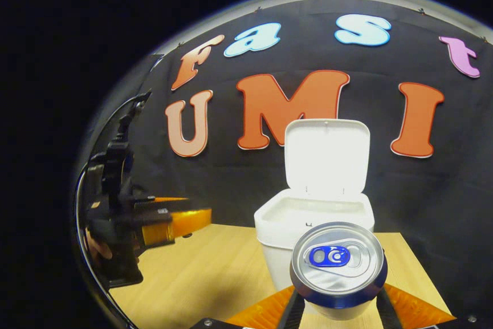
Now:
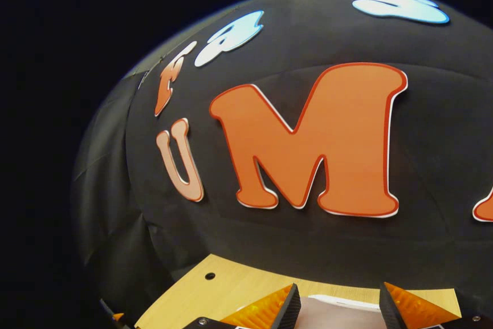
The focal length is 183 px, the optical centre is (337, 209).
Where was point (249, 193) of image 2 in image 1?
[249, 138]
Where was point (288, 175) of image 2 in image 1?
[279, 124]
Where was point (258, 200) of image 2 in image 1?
[254, 143]
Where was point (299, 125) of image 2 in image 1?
[293, 97]
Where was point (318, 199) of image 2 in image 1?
hidden
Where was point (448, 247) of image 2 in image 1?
[380, 176]
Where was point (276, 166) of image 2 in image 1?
[273, 119]
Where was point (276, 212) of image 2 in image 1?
[265, 151]
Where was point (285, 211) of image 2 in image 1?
[272, 149]
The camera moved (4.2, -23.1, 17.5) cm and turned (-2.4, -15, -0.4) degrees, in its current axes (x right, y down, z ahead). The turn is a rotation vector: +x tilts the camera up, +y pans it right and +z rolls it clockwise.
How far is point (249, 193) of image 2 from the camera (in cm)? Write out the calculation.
Same point in image 1: (249, 138)
Lens distortion: too large to triangulate
Depth ≈ 35.0 cm
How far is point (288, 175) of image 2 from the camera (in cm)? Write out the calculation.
Same point in image 1: (279, 124)
Lens distortion: too large to triangulate
Depth ≈ 29.8 cm
